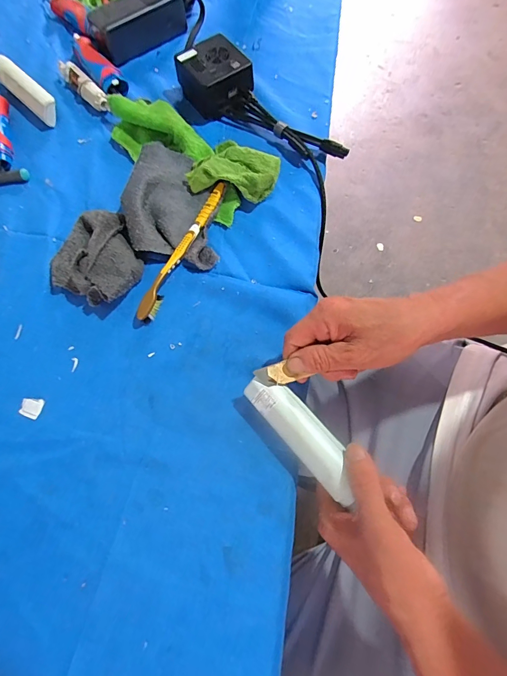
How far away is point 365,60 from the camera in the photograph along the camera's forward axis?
4.503 ft

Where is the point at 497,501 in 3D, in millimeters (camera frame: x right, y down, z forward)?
(198, 133, 303)

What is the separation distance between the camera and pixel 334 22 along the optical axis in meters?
0.530

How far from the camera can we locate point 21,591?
300 mm

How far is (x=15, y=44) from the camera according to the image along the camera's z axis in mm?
544

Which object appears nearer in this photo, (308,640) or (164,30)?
(308,640)

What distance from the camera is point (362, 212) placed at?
115.7 cm

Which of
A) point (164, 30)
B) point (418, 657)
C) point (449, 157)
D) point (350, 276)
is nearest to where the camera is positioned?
point (418, 657)

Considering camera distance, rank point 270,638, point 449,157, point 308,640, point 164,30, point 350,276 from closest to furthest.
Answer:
1. point 270,638
2. point 308,640
3. point 164,30
4. point 350,276
5. point 449,157

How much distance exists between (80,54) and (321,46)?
0.337m

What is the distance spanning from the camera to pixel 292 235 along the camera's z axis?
1.345ft

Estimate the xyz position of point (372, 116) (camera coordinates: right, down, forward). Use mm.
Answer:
(420, -779, 1282)

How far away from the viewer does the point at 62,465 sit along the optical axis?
0.336 m

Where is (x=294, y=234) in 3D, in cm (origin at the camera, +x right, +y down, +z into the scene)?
(4.5, -11.7, 41.0)

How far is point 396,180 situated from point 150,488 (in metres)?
1.214

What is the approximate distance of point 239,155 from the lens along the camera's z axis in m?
0.415

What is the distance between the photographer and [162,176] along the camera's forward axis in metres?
0.412

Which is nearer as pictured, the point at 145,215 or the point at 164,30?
the point at 145,215

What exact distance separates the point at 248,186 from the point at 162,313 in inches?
6.74

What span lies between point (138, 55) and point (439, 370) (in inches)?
23.43

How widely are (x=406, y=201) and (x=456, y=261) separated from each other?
252 mm

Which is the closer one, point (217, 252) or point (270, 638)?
point (270, 638)

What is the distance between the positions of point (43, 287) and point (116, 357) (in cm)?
12.2
